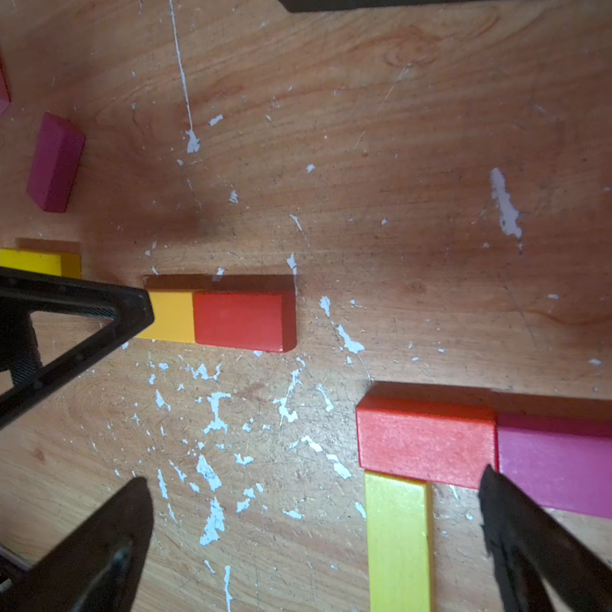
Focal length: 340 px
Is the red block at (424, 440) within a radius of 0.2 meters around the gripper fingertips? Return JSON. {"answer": true}
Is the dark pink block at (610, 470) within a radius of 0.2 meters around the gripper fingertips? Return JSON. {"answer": true}
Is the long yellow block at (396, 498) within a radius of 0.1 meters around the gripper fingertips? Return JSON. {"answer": true}
